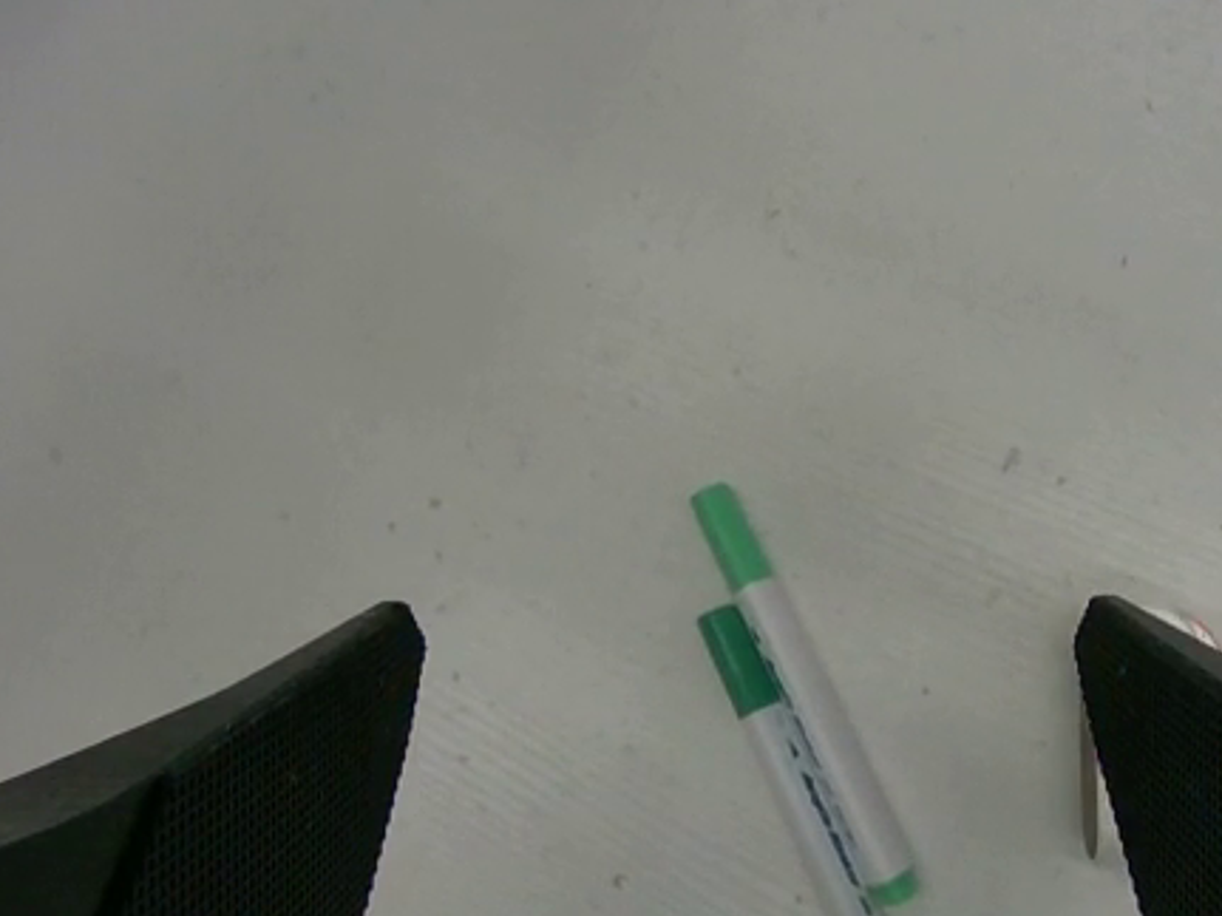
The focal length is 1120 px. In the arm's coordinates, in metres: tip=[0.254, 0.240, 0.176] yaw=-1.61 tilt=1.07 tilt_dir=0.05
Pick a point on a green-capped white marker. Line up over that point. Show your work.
Green-capped white marker: at (809, 806)
Where the gripper would land: (860, 639)
Offset right in the picture ~ -0.014 m
Offset up in the picture ~ -0.045 m
Picture right, in the arm's axes = (cos(yaw), sin(yaw)) = (cos(-1.61), sin(-1.61)) = (-0.039, -0.999)
Picture up, in the arm's axes = (-sin(yaw), cos(yaw)) = (0.999, -0.039)
Move = offset right * picture right + offset up * picture up = -0.014 * (-0.039, -0.999) + (-0.045) * (0.999, -0.039) = (-0.044, 0.016) m
Target = tip + move = (0.254, 0.240) + (-0.044, 0.016) = (0.210, 0.256) m
Distance to move = sqrt((-0.044)**2 + 0.016**2) = 0.047 m
Lined up already (within 0.02 m)? 0.047 >= 0.02, so no
